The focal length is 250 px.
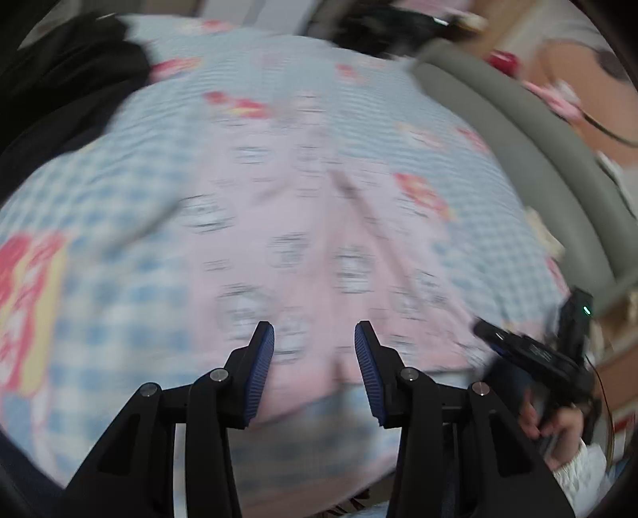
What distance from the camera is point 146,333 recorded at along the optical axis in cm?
13.1

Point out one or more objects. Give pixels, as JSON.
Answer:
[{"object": "grey headboard", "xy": [530, 159]}, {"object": "bed", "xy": [100, 207]}, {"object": "black garment", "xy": [60, 92]}, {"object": "pink trousers", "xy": [303, 239]}]

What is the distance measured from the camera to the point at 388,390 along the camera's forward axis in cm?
7.2

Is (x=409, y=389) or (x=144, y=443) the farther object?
(x=409, y=389)

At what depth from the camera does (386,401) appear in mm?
68

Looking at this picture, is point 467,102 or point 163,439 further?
point 467,102

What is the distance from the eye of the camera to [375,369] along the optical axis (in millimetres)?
83

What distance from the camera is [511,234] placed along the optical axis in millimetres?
404

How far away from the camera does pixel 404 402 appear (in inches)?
2.64

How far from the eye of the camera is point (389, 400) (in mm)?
68

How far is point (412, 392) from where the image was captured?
0.068 metres

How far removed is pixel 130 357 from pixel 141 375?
1.4 centimetres

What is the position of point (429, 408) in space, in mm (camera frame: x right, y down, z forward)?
(35, 43, 60)

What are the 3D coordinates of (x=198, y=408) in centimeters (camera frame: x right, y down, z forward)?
(-3.4, 4.2, 5.9)

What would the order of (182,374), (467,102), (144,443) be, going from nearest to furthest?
(144,443), (182,374), (467,102)

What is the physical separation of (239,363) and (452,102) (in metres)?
1.228

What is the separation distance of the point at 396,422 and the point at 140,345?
150 millimetres

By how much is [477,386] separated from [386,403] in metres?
0.036
